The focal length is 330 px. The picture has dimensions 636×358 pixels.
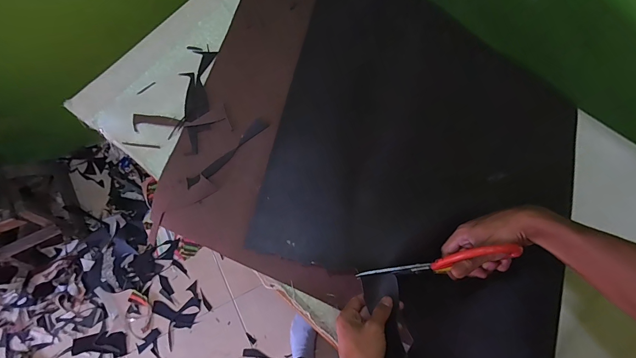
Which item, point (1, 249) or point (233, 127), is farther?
point (1, 249)

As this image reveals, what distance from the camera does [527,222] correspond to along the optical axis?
39.2cm

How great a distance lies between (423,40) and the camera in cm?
64.1

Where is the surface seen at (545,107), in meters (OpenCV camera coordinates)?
(0.397, -0.125, 0.578)

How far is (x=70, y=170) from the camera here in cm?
134.0

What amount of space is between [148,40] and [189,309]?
952 mm

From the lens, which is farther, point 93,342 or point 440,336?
point 93,342

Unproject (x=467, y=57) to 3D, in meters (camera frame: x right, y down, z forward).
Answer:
(0.268, -0.218, 0.594)

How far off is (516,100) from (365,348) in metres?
0.476

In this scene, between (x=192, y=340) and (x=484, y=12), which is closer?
(x=192, y=340)

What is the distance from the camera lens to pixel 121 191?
1308 mm

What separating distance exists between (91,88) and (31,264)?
1.034 metres

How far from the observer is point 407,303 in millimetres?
530

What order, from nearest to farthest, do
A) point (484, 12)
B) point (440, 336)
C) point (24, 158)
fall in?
point (440, 336) < point (24, 158) < point (484, 12)

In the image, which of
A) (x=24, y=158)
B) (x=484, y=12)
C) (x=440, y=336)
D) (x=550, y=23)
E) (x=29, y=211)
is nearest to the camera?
(x=440, y=336)

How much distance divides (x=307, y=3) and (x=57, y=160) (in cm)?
129.9

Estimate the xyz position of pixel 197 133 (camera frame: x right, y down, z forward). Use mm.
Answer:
(-212, -80, 582)

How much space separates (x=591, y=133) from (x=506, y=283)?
31.7 cm

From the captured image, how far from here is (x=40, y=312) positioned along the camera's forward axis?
118.7 cm

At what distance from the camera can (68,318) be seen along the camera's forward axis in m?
1.187

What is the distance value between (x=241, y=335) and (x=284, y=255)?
81.6 centimetres

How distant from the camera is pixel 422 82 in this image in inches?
26.49

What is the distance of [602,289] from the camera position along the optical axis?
0.352m
